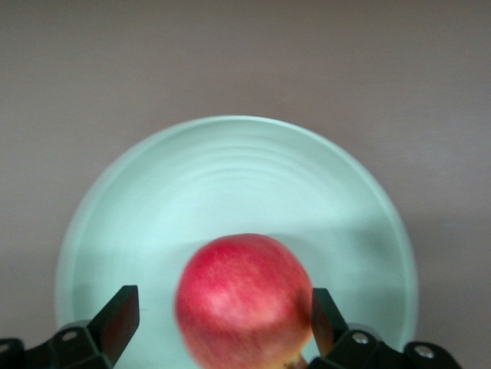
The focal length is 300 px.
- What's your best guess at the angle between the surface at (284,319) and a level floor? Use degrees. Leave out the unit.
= 25
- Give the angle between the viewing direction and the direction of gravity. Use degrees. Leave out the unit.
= 4
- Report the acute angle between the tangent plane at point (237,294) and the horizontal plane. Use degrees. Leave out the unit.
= 19
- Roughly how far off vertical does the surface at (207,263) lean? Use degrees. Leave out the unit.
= 42
